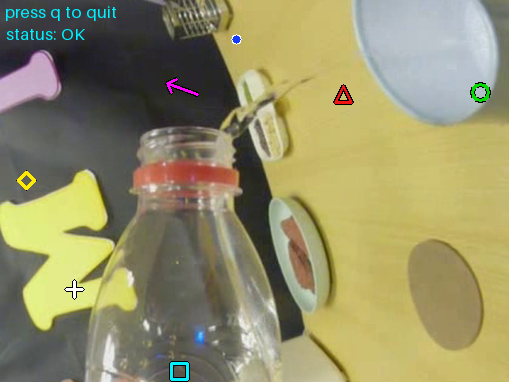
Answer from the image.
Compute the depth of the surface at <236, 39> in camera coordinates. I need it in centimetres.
71.1 cm

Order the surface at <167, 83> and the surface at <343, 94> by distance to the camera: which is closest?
the surface at <343, 94>

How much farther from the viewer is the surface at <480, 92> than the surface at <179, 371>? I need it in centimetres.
6.9 cm

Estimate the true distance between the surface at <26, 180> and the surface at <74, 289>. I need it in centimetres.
32.4 cm

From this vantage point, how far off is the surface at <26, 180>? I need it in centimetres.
84.2 cm

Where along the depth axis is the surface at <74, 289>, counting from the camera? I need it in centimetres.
82.0 cm

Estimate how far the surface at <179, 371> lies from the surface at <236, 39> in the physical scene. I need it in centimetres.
73.4 cm

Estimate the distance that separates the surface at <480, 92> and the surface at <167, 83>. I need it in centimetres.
80.6 cm

